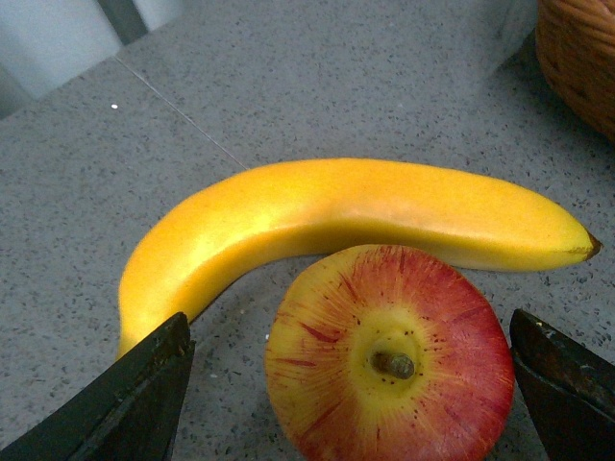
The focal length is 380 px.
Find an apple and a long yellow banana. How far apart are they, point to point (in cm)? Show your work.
Apple: at (389, 362), depth ≈ 9.1 cm
Long yellow banana: at (267, 213), depth ≈ 15.4 cm
Gap across the image ≈ 5.3 cm
Depth gap = 15.4 − 9.1 = 6.3 cm
Total distance = √(gap across the image² + depth gap²) = √(5.3² + 6.3²) = 8.2 cm
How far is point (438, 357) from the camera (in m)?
0.090
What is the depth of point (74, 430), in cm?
6.2
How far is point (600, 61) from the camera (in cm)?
15.4
